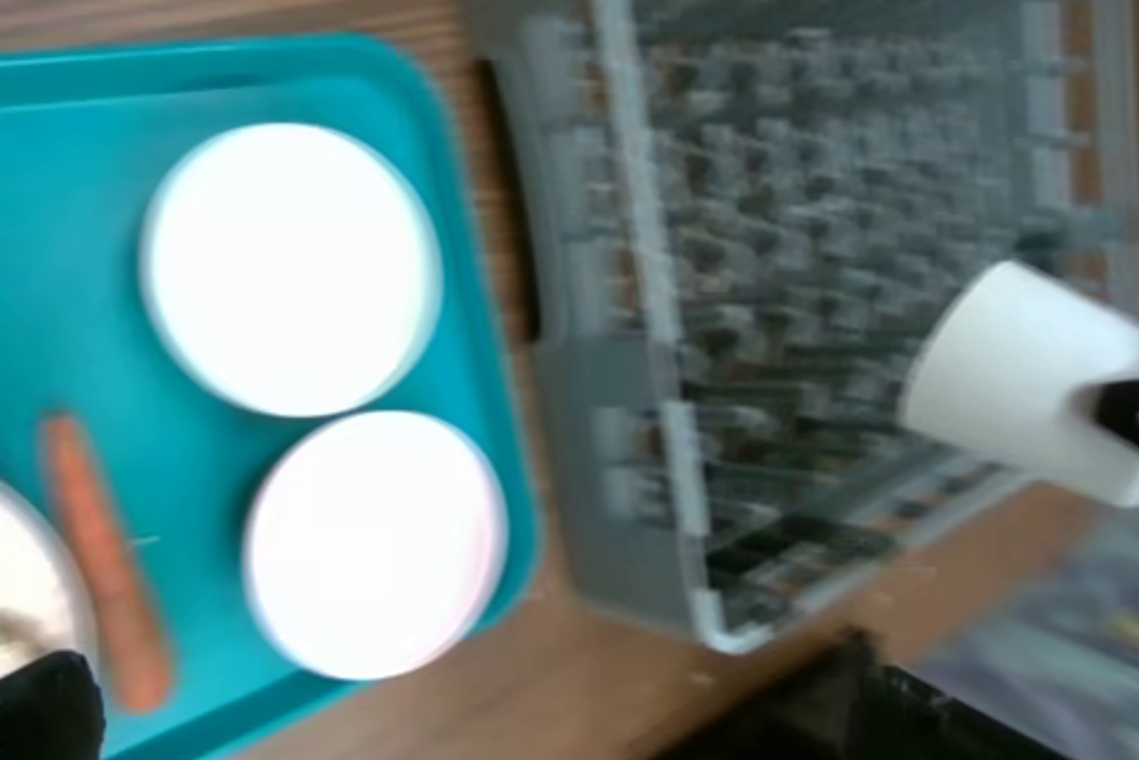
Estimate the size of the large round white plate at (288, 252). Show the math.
Physical span: about 12.4 cm
Edges: (143, 270), (437, 270)
Span in the image = 437 - 143 = 294 px
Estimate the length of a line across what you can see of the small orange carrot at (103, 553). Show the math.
Physical span: about 12.6 cm
Edges: (58, 414), (153, 707)
Span in the image = sqrt((153 - 58)^2 + (707 - 414)^2) = 308 px
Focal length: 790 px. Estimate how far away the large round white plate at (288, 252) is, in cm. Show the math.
Depth = focal length * physical span / span in the image = 790 * 12.4 / 294 = 33.3 cm
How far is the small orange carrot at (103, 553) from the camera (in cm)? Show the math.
Depth = focal length * physical span / span in the image = 790 * 12.6 / 308 = 32.3 cm
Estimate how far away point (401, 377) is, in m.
0.399
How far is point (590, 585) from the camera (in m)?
0.452
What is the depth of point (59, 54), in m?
0.304
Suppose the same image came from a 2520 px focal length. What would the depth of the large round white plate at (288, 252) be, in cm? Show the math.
Depth = focal length * physical span / span in the image = 2520 * 12.4 / 294 = 106.3 cm
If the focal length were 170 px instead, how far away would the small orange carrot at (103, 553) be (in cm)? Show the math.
Depth = focal length * physical span / span in the image = 170 * 12.6 / 308 = 7.0 cm
